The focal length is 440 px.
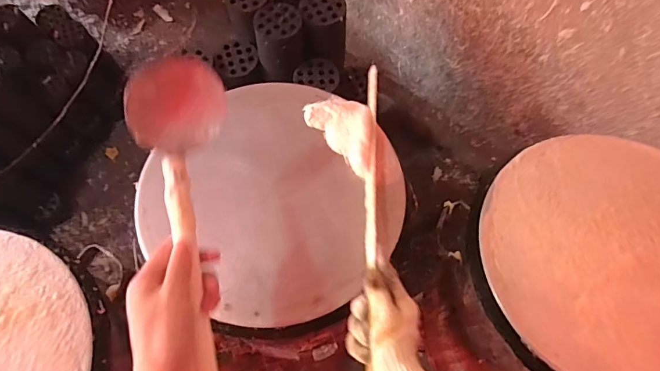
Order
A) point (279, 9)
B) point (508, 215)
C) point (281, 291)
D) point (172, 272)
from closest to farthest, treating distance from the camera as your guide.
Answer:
point (172, 272) < point (281, 291) < point (508, 215) < point (279, 9)

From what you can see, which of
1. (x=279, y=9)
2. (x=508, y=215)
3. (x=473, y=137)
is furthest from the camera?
(x=473, y=137)

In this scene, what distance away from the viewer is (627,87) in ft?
3.397

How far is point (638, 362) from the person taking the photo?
54.7 centimetres

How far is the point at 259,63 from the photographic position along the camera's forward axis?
1015 millimetres

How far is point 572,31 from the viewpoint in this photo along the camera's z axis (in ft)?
3.373

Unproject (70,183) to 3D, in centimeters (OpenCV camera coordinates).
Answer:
(-93.2, -0.9, 156.5)

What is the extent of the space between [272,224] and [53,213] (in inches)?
48.97

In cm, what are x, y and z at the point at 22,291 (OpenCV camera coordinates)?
(-40.4, 13.9, 57.5)

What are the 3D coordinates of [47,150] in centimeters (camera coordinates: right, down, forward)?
(-94.2, -11.8, 145.6)

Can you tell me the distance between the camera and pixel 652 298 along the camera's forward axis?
582mm

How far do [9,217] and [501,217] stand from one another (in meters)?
1.456

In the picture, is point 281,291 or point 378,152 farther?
point 378,152

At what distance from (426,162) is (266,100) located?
41.30 inches

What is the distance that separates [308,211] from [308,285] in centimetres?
10.3

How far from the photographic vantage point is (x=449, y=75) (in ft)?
4.619

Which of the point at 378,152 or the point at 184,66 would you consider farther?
the point at 378,152

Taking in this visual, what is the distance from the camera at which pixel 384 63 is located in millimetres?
1603

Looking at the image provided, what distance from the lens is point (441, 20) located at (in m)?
1.256

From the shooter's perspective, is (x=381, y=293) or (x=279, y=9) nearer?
(x=381, y=293)

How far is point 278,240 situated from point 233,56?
0.564m

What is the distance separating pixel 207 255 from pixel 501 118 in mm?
1222

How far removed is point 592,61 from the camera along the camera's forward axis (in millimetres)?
1046
